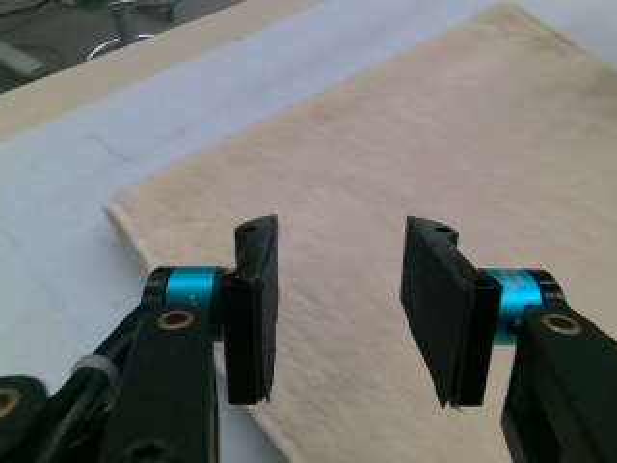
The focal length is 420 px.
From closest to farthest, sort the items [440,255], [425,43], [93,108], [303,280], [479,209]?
[440,255] → [303,280] → [479,209] → [93,108] → [425,43]

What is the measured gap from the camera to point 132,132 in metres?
0.256

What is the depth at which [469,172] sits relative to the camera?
0.253m

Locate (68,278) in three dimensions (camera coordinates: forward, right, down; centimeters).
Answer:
(19.4, -11.4, 2.2)

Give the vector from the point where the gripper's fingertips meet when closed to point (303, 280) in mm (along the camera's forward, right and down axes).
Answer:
(89, -11, 17)

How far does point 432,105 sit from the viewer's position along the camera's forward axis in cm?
28.7

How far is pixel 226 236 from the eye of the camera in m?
0.214

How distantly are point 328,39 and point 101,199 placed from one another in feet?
0.716

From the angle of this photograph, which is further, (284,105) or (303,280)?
(284,105)

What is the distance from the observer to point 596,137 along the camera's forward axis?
27.1 centimetres

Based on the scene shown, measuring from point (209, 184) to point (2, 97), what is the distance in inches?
7.41

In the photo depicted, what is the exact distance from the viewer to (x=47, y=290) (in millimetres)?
190

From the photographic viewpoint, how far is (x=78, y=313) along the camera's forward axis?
184mm

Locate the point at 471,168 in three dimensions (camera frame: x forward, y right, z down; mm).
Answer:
(255, 99, -38)

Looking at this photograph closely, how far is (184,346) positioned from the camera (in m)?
0.063

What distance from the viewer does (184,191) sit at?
0.753ft

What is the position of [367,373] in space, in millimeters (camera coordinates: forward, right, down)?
(176, 25, 60)

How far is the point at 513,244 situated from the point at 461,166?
0.191 feet

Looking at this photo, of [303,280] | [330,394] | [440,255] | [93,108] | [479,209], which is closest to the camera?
[440,255]

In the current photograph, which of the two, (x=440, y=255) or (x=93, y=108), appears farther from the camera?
(x=93, y=108)

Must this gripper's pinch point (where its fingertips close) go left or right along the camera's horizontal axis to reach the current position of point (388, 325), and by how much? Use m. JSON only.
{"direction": "right", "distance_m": 0.028}

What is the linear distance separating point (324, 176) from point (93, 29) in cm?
158.5

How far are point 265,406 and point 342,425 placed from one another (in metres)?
0.031

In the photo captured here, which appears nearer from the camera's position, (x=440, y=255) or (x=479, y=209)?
(x=440, y=255)

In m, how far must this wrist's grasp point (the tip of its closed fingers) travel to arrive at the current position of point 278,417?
0.086

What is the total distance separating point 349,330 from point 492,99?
0.660 feet

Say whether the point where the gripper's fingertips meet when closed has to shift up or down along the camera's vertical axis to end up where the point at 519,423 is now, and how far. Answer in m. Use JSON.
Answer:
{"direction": "down", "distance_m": 0.026}
